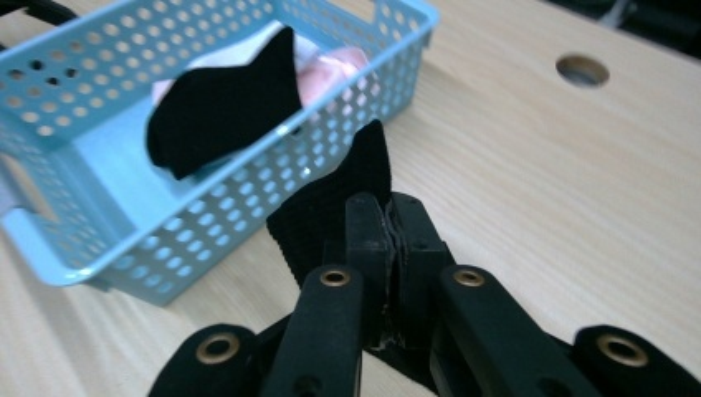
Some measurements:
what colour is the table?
light wood, beige
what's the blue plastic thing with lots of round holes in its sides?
a basket
Quick one: how much further out is pixel (61, 106) than pixel (367, 70)? A rough figure will do.
6 centimetres.
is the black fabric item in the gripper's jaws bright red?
no, the fabric item in the gripper's jaws is black.
Would you say the basket @ (215, 224) or pixel (334, 164) is farther from the camera?
Pixel (334, 164).
